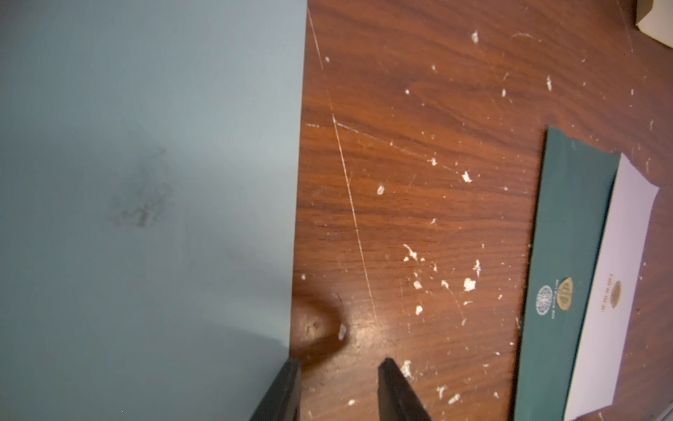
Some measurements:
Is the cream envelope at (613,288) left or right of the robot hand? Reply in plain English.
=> In this image, the cream envelope at (613,288) sits on the gripper's right.
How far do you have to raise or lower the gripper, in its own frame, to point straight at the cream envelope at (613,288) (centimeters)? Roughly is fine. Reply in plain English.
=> For the arm to point straight at the cream envelope at (613,288), its up/down shift in gripper coordinates is 5 cm down.
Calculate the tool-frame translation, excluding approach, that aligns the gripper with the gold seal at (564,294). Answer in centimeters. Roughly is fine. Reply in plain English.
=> The alignment correction needed for the gold seal at (564,294) in the gripper's own frame is 18 cm to the right and 4 cm down.
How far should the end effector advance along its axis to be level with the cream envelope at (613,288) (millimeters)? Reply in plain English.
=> The forward offset of the cream envelope at (613,288) from the gripper's fingertips along the tool axis is 108 mm.
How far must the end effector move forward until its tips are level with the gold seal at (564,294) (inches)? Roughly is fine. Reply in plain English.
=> To be level with the gold seal at (564,294), the gripper must still advance 3 in.
